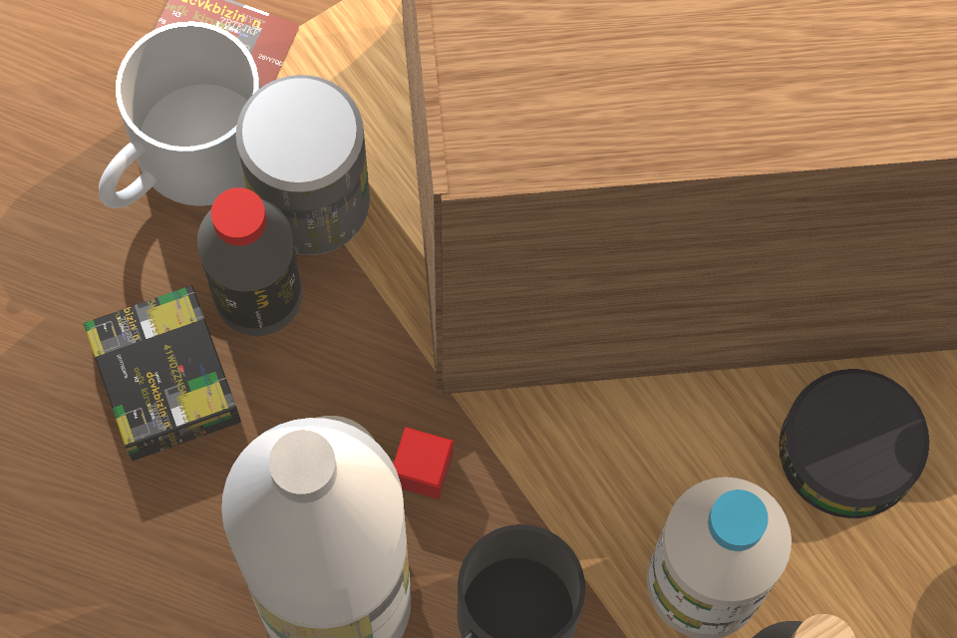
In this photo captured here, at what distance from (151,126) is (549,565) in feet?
1.237

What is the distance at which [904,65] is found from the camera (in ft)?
3.357

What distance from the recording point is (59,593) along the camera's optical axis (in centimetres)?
124.5

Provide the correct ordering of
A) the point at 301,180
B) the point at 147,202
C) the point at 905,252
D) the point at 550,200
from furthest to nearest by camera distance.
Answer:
the point at 147,202
the point at 301,180
the point at 905,252
the point at 550,200

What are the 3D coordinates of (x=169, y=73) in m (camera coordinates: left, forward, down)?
(0.193, 1.323, -0.154)

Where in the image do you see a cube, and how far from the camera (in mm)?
(423, 462), 1244 mm

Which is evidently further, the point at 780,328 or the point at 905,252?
the point at 780,328

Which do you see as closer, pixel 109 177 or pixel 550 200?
pixel 550 200

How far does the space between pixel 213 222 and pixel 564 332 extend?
20.6cm

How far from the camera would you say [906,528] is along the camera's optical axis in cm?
126.4

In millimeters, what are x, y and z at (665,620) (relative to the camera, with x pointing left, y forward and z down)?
(-110, 1240, 177)

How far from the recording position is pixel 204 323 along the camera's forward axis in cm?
127.1

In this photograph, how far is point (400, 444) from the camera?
1.248 m

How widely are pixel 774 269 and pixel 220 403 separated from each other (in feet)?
1.125

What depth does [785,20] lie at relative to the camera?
1030mm

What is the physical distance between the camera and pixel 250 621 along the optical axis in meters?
1.242

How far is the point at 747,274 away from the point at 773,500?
0.125 m

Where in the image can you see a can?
(853, 443)

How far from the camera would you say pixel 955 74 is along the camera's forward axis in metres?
1.022
